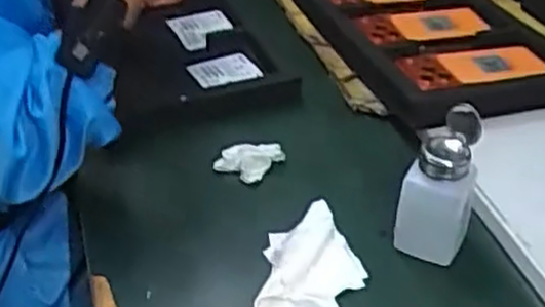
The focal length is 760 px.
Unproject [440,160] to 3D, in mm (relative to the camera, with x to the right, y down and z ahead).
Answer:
(131, 6, 593)

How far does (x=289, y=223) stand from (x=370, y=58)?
0.24 meters

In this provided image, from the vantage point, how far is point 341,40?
85.6 centimetres

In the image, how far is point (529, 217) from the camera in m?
0.67

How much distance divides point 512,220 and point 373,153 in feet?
0.48

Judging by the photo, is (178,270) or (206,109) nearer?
(178,270)

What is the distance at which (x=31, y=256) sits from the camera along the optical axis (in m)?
0.77

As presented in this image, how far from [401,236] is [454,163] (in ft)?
0.29

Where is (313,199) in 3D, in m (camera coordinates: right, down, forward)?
(0.037, 0.042, 0.682)

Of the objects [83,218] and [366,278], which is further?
[83,218]

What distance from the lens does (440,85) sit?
0.79 meters

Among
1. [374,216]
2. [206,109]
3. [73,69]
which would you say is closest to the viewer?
[73,69]

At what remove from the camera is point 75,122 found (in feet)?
2.06

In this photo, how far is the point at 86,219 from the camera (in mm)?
712

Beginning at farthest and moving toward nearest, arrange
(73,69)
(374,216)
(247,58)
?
(247,58) → (374,216) → (73,69)

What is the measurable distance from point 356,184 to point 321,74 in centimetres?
19.1

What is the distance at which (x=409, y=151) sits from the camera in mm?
743

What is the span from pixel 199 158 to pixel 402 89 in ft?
0.71

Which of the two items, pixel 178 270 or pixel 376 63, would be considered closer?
pixel 178 270

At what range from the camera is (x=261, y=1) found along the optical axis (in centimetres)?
97.5

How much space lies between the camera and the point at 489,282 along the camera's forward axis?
61.2 cm

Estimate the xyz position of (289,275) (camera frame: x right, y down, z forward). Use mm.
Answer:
(14, 97, 603)

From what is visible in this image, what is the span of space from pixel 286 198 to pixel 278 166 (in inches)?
1.94
